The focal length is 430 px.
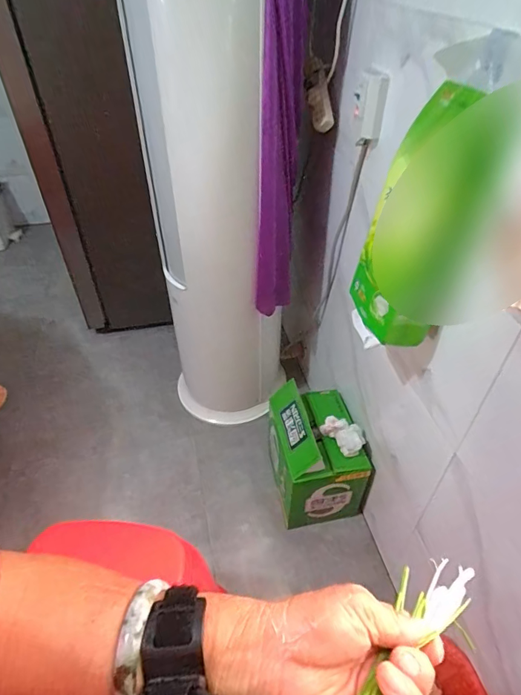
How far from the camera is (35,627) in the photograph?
25.6 centimetres

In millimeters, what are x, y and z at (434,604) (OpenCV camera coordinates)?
(125, 185, 309)

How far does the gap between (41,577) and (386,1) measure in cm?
110.5

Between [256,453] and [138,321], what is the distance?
798 mm

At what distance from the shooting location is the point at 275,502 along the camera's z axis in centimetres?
132.6

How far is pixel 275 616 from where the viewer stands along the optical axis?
0.27 metres

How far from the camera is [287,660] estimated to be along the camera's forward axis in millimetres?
255

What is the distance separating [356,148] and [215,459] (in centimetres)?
98.7

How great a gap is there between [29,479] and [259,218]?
1.06 metres

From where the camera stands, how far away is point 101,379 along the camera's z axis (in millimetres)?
1652

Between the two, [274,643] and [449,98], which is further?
[449,98]

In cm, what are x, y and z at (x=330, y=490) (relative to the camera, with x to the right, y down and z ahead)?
(18.4, 37.3, 113.0)

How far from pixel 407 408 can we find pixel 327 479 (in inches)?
10.71

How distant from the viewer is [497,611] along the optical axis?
768mm

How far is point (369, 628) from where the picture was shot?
0.870ft

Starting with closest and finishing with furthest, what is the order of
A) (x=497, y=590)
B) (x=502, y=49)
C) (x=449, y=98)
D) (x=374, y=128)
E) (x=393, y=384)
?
(x=502, y=49), (x=449, y=98), (x=497, y=590), (x=374, y=128), (x=393, y=384)

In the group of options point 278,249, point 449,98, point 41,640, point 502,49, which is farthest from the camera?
point 278,249

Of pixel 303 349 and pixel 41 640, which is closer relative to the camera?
pixel 41 640

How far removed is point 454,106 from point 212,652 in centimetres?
68.1

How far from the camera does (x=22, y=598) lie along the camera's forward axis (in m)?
0.26

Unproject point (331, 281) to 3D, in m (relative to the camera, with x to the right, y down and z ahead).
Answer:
(0.208, -0.191, 1.255)

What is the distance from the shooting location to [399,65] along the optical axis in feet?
2.51
